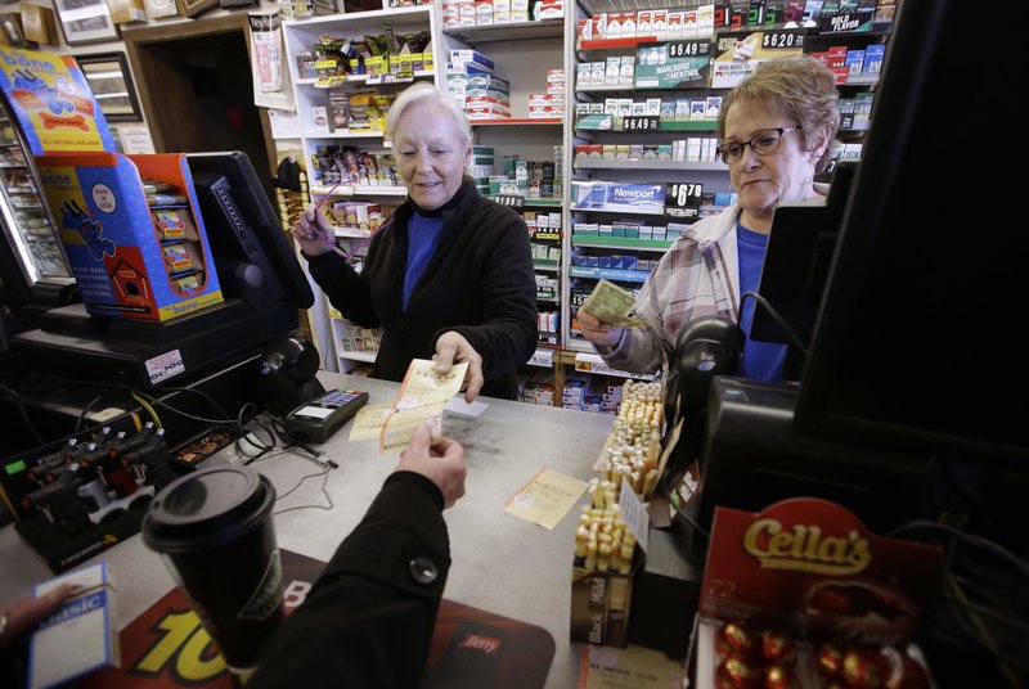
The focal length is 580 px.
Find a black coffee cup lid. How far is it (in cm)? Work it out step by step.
Location: (207, 509)
Opposite edges: (142, 531), (272, 486)
Span in pixels = √((272 − 142)² + (531 − 486)²) = 138 px
Physical span ≈ 9.2 cm
Distance from the camera = focal length × physical span / span in pixels = 580 × 9.2 / 138 = 38.7 cm
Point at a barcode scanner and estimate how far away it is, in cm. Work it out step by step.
Location: (695, 384)
Opposite edges: (665, 492), (717, 316)
Span in pixels = √((717 − 665)² + (492 − 316)²) = 184 px
Physical span ≈ 17.7 cm
Distance from the camera = focal length × physical span / span in pixels = 580 × 17.7 / 184 = 55.8 cm
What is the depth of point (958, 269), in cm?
35.4
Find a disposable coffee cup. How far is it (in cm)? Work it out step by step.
Location: (221, 555)
Opposite edges: (196, 471), (255, 669)
Span in pixels = √((255 − 196)² + (669 − 471)²) = 207 px
Physical span ≈ 14.2 cm
Distance from the camera = focal length × physical span / span in pixels = 580 × 14.2 / 207 = 39.8 cm
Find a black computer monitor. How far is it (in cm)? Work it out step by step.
Location: (207, 329)
Opposite edges: (79, 378), (282, 232)
Span in pixels = √((282 − 79)² + (378 − 232)²) = 250 px
Physical span ≈ 34.3 cm
Distance from the camera = focal length × physical span / span in pixels = 580 × 34.3 / 250 = 79.6 cm
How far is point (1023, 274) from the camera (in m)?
0.346
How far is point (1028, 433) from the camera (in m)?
0.368
